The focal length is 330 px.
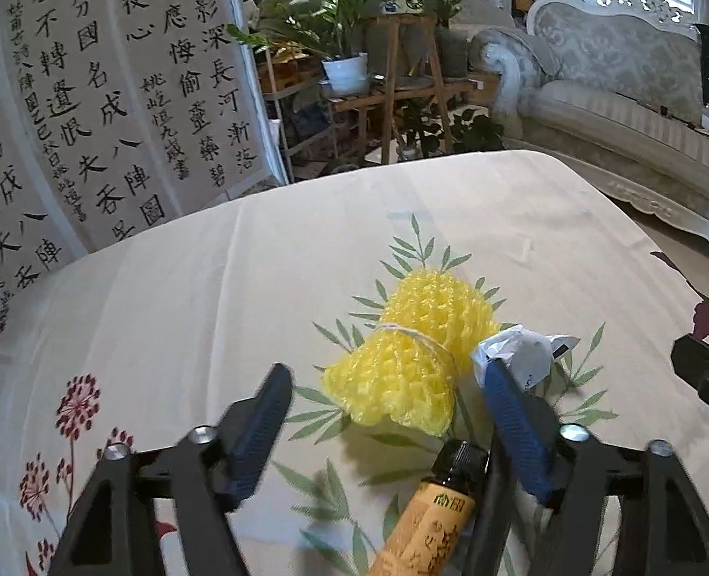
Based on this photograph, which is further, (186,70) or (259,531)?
(186,70)

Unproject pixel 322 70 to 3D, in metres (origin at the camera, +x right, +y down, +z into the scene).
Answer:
(-0.143, -0.823, 1.050)

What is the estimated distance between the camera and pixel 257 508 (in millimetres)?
117

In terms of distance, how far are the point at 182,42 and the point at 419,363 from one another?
90.9cm

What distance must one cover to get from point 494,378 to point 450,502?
4.7cm

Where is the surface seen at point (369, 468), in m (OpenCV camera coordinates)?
(0.005, 0.077, 0.126)

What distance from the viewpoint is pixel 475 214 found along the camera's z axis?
0.758ft

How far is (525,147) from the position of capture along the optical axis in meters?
1.27

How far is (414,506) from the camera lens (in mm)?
98

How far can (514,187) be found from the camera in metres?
0.25

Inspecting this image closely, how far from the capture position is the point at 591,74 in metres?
1.18

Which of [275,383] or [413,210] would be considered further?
[413,210]

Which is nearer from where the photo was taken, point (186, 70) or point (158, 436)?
point (158, 436)

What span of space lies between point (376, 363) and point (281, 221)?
0.594 feet

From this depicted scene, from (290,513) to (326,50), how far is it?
1.20 m

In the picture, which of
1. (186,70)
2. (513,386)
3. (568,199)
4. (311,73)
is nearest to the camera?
(513,386)

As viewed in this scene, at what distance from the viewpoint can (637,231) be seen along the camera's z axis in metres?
0.19

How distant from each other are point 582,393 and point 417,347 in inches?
3.74

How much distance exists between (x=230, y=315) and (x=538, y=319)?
184mm

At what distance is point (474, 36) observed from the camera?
1103 mm

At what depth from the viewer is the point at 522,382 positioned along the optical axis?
0.12 m

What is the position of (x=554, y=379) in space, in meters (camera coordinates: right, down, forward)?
(0.098, 0.046, 0.137)

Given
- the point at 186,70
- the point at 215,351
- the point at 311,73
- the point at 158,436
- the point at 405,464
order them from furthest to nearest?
the point at 311,73, the point at 186,70, the point at 215,351, the point at 158,436, the point at 405,464
